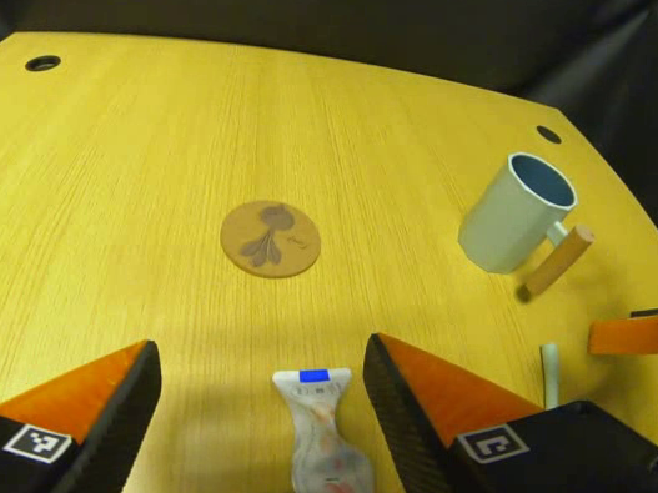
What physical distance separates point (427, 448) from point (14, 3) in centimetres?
76.2

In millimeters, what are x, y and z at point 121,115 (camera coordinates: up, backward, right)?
(156, -366, -222)

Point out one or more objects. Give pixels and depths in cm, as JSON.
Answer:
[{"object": "round brown coaster", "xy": [270, 239], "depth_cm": 31.4}, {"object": "white toothpaste tube", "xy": [325, 461], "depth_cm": 19.8}, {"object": "cup", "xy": [516, 212], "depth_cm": 30.0}, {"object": "yellow desktop", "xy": [91, 201], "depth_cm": 28.6}]

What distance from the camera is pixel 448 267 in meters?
0.34

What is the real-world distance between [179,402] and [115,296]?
9.4 centimetres

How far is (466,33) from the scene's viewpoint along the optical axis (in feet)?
1.95

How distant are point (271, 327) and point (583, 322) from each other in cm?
30.6

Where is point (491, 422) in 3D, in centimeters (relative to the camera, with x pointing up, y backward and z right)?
(-5.6, -9.3, 4.5)

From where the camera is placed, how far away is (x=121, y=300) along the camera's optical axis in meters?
0.24

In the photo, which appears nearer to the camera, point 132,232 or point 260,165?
point 132,232

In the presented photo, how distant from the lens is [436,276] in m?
0.33

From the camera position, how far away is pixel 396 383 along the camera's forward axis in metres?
0.12

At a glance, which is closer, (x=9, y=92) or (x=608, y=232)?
(x=9, y=92)

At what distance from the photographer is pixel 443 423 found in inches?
3.78

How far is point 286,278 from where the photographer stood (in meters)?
0.30

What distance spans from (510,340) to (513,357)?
0.060 ft

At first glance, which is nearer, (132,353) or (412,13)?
(132,353)

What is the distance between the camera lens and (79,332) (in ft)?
0.72
